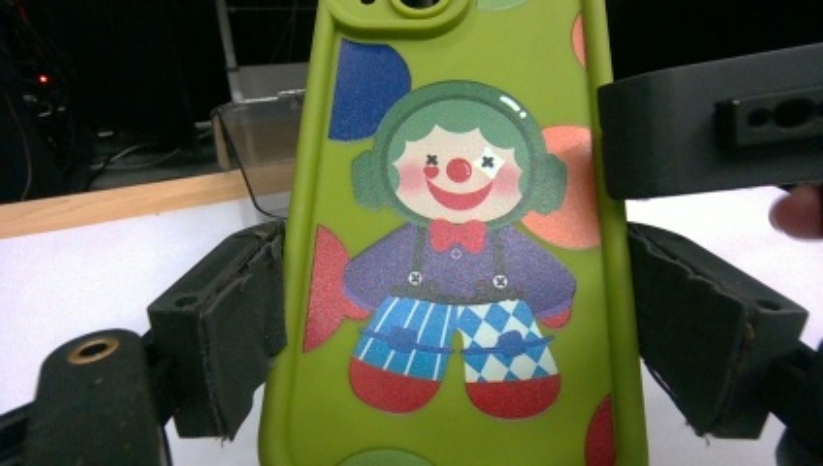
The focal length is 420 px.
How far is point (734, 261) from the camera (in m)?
0.350
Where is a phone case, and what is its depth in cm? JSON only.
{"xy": [459, 362], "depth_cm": 9.2}
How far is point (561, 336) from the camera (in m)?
0.091
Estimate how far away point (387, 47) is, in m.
0.109
